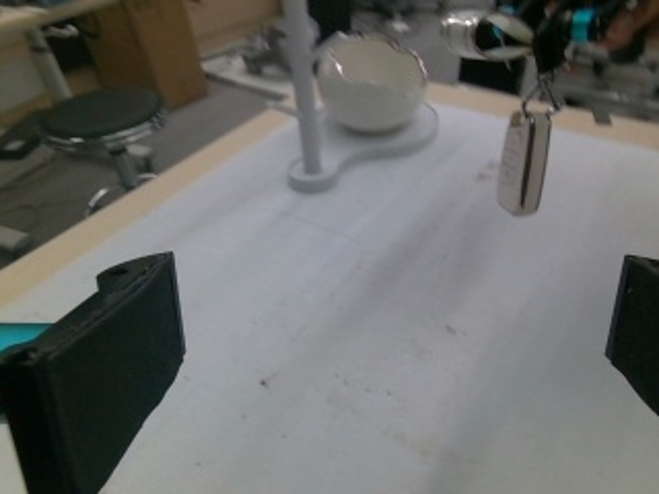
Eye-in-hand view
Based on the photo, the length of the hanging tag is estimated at 6.3 cm.
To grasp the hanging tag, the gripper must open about 2.7 cm.
